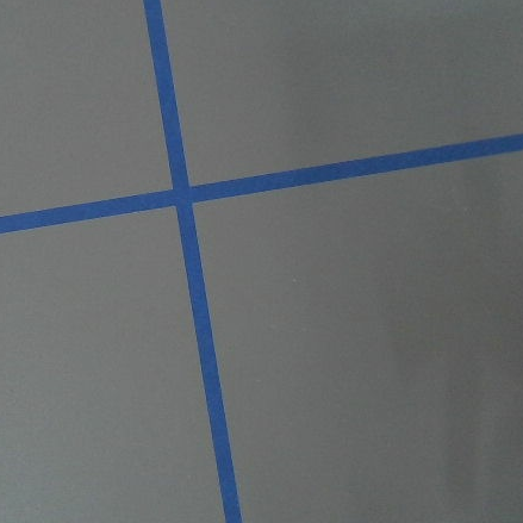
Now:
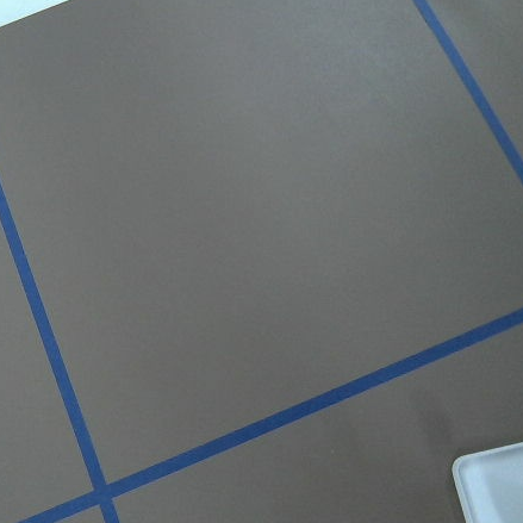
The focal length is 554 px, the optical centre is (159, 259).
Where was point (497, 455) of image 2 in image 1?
out of view
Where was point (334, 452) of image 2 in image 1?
[464, 213]
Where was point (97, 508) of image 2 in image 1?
[173, 209]
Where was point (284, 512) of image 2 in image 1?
[386, 266]
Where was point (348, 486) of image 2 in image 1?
[467, 254]
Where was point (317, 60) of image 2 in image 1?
out of view
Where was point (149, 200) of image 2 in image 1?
out of view
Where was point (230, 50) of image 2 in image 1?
out of view
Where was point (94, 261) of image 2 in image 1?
out of view
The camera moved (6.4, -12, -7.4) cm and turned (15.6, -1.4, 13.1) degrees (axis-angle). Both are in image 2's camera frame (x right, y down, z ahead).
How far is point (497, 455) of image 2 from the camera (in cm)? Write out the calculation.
Same point in image 1: out of view, so can't triangulate
Depth ~ 39.7 cm
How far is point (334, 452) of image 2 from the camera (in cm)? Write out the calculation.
Same point in image 1: (464, 213)
Lens distortion: small
Corrected for the turn = (464, 213) rotated by (-15.6, 1.4, -13.1) degrees = (480, 293)
Shift in y = 293 - 452 = -159 px
Pixels from centre = 293 - 259 = 34 px
Depth = (focal length * move down - pixels from centre * move ahead) / shift = (554 * (-12) - 34 * (-7.4)) / (-159) = (-6648 - (-251.6)) / (-159) = -6396.4 / (-159) = 40.2 cm
